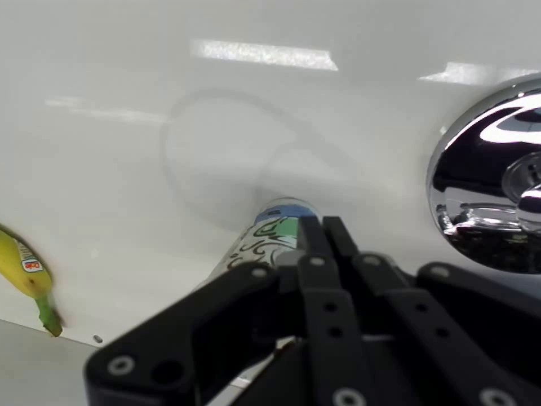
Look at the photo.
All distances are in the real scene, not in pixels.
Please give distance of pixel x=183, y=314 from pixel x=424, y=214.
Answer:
Approx. 244 millimeters
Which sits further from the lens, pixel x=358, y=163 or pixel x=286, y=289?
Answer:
Pixel x=358, y=163
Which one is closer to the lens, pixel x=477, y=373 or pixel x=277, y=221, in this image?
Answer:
Pixel x=477, y=373
